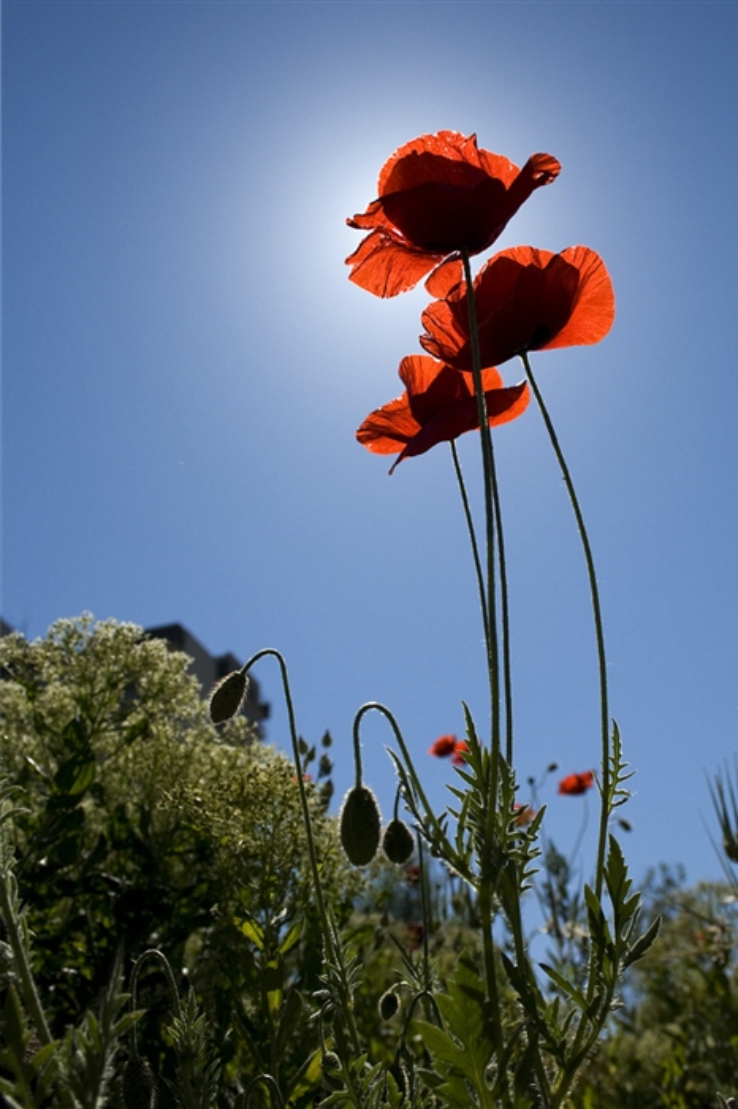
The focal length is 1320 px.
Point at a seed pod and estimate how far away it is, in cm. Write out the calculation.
Location: (360, 826)
Opposite edges: (360, 786), (361, 865)
Apparent span = sqrt((361 - 360)**2 + (865 - 786)**2) = 79 px
True span ~ 2.5 cm
Depth = focal length * true span / apparent span = 1320 * 2.5 / 79 = 41.8 cm
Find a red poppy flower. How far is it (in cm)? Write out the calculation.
Location: (439, 208)
Opposite edges: (349, 265), (548, 154)
Apparent span = sqrt((548 - 349)**2 + (265 - 154)**2) = 228 px
True span ~ 6.9 cm
Depth = focal length * true span / apparent span = 1320 * 6.9 / 228 = 39.9 cm
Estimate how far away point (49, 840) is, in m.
0.537
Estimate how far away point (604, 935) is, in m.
0.323
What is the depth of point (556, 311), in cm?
41.2
